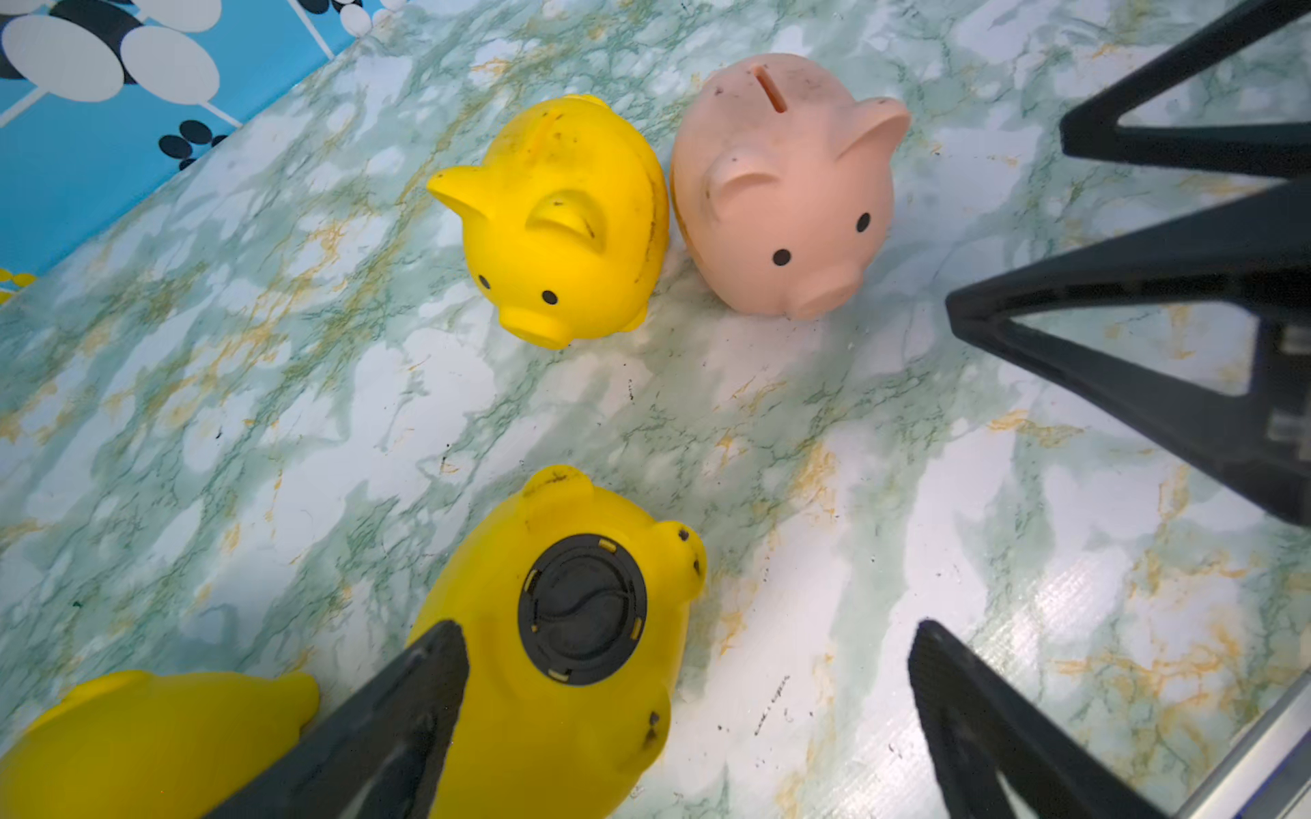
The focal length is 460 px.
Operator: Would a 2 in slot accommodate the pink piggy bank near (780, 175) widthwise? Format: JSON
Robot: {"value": false}
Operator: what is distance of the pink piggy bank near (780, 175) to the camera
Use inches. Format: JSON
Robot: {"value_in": 7.0}
